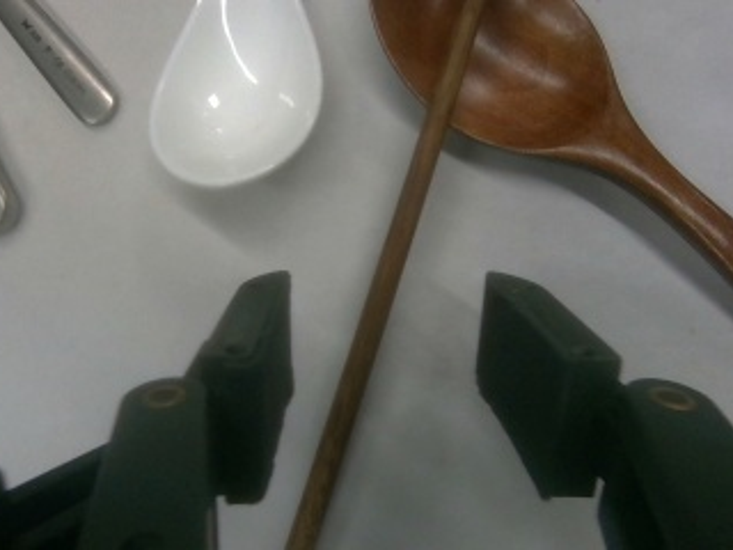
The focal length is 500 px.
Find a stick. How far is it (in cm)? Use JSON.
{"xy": [312, 509], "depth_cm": 12.2}
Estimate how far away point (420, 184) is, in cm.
11.4
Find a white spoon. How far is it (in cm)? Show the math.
Location: (239, 90)
Edges: (156, 93), (319, 93)
Apparent size = 319 - 156 = 163 px
True size ≈ 4.1 cm
Distance from the camera = focal length * true size / apparent size = 500 * 4.1 / 163 = 12.6 cm
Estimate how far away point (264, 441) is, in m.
0.073
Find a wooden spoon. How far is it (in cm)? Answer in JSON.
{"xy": [541, 108], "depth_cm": 11.5}
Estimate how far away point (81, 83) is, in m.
0.141
